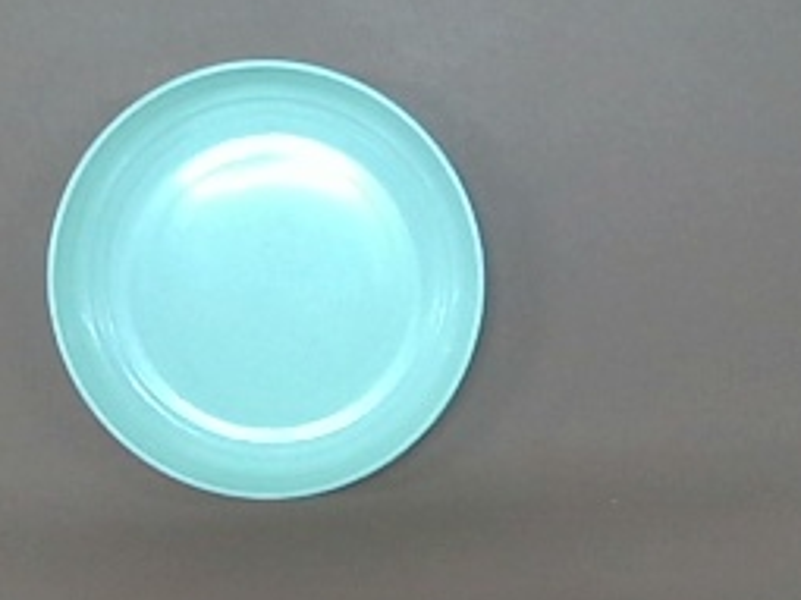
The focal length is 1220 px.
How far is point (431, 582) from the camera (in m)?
0.595
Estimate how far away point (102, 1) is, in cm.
55.9
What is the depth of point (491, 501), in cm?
58.8
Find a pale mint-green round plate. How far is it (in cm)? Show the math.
Location: (265, 278)
Edges: (265, 61), (265, 497)
Span in pixels = 497 - 61 = 436 px
True span ≈ 19.8 cm
Depth = focal length × true span / span in pixels = 1220 × 19.8 / 436 = 55.4 cm
